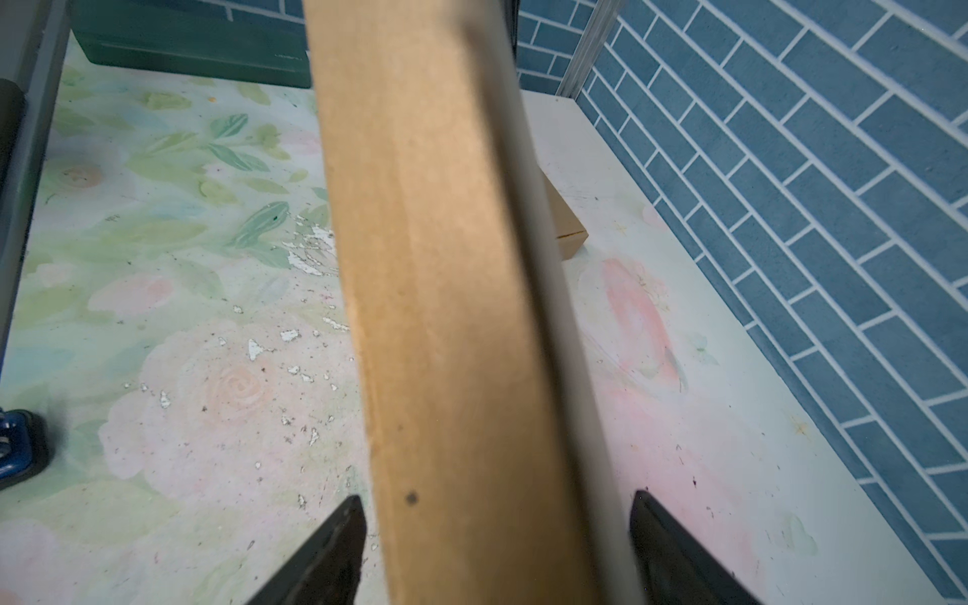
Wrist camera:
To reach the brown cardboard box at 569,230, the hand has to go right.
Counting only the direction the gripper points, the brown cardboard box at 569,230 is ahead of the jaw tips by 33.2 cm.
